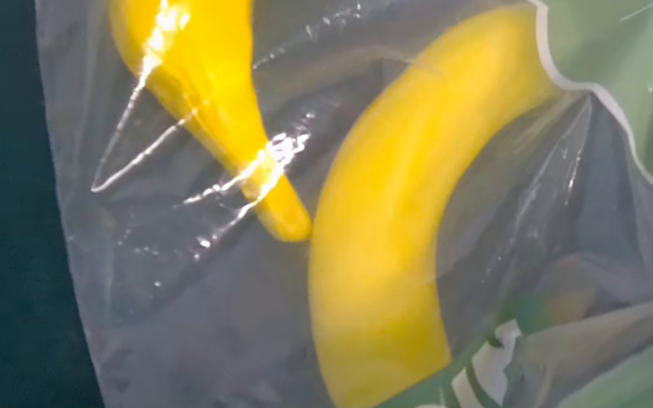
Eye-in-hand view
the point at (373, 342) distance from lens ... 14.0 cm
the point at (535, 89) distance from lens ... 15.8 cm
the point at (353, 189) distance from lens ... 14.5 cm
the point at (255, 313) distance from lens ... 14.6 cm
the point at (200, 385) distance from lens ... 14.3 cm
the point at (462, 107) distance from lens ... 15.3 cm
